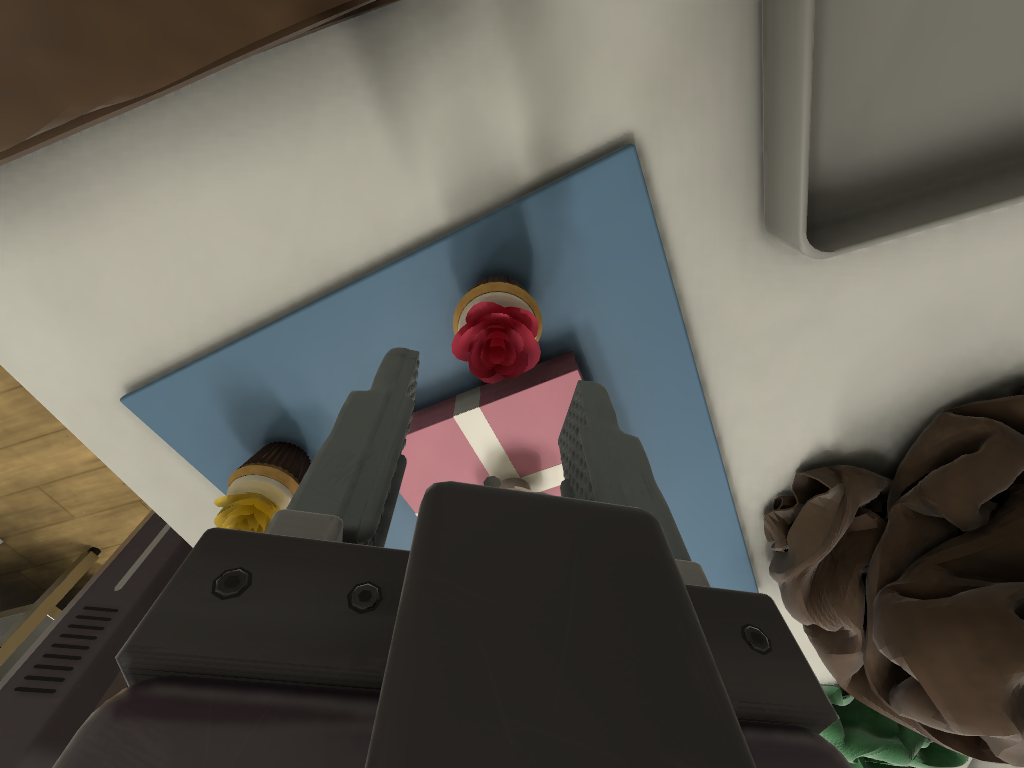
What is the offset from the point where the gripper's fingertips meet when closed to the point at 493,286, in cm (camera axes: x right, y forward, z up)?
(-0.2, 4.1, 4.9)

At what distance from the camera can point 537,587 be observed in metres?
0.045

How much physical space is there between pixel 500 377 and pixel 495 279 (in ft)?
0.162

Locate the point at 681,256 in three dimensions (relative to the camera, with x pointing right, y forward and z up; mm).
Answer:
(90, 234, 68)

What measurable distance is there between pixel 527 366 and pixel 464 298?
0.140 ft

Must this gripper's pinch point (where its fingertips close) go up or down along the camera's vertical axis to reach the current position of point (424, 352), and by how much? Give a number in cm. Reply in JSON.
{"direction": "up", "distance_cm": 2.3}

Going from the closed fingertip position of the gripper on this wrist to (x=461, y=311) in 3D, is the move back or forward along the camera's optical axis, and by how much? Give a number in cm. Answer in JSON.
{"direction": "forward", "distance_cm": 4.4}

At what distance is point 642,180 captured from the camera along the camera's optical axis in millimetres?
207

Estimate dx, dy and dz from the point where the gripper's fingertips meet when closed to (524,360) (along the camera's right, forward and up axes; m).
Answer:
(0.012, 0.040, 0.016)

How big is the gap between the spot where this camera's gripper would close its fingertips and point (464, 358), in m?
0.048

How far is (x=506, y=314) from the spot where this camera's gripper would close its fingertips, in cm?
4.2

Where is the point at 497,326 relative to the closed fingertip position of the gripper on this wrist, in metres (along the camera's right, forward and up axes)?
(0.001, 0.030, 0.030)

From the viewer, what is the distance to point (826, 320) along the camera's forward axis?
255 mm

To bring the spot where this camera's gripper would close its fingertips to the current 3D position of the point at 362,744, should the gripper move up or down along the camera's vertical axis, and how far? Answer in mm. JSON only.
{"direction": "down", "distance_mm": 34}

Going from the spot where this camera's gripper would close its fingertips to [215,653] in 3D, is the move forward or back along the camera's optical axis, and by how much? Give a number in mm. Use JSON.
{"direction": "back", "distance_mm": 105}

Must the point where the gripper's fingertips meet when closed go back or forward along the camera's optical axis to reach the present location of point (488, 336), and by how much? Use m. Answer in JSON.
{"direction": "forward", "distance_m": 0.031}

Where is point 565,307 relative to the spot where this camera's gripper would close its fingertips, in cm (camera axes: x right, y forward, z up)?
(3.6, 8.0, 4.6)

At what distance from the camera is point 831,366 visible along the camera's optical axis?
0.271 m

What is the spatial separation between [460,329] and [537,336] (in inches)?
1.55

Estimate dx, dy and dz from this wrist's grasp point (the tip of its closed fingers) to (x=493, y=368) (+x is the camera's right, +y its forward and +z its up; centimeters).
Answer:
(-0.2, 4.4, 1.2)
